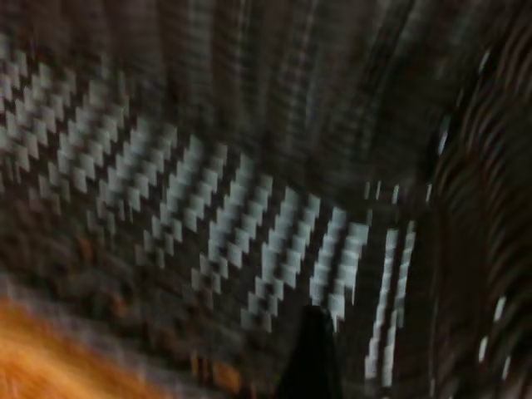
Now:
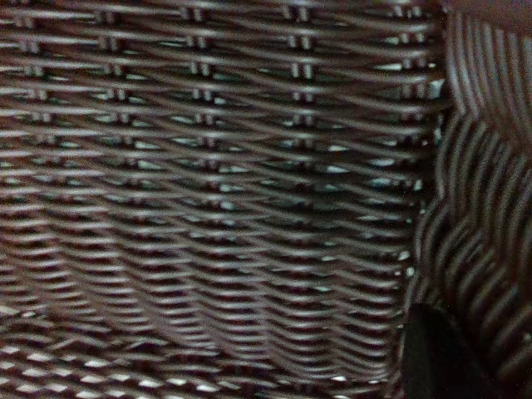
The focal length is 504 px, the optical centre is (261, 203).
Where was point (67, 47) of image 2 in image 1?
out of view
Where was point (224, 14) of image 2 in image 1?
out of view
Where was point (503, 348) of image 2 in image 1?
on the gripper
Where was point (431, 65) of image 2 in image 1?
out of view
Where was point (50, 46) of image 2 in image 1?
out of view
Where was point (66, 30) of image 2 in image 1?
out of view
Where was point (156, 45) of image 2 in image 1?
out of view
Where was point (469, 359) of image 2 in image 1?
on the gripper
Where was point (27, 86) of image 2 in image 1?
out of view
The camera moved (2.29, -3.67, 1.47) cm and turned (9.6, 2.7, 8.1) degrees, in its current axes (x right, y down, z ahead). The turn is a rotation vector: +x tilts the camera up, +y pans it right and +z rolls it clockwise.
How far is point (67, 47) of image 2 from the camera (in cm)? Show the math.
Same point in image 1: out of view, so can't triangulate
Estimated depth ≈ 16.0 cm
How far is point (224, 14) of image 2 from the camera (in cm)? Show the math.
Same point in image 1: out of view, so can't triangulate
Estimated depth ≈ 14.5 cm
